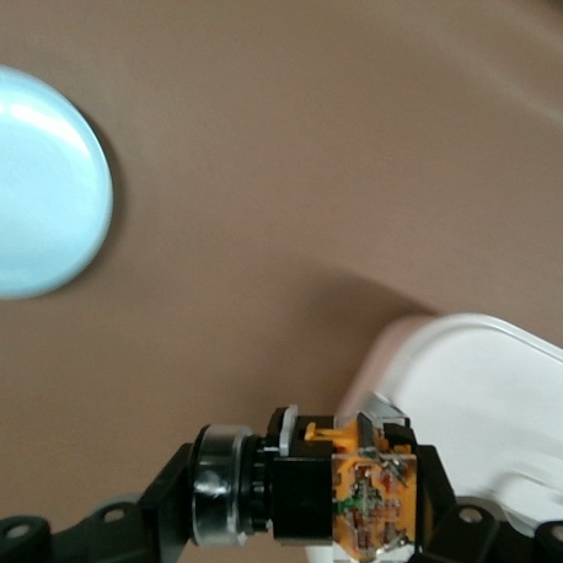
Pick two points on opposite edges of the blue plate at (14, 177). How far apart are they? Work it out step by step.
True size ≈ 18.7 cm
Edges: (27, 74), (27, 296)
Apparent size = 296 - 74 = 222 px
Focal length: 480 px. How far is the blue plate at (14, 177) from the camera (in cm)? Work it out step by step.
Depth = focal length · true size / apparent size = 480 · 18.7 / 222 = 40.4 cm
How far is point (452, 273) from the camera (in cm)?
48.2
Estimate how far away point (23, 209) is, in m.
0.412
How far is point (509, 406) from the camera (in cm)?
34.0
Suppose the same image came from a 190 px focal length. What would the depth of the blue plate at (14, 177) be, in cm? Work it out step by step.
Depth = focal length · true size / apparent size = 190 · 18.7 / 222 = 16.0 cm
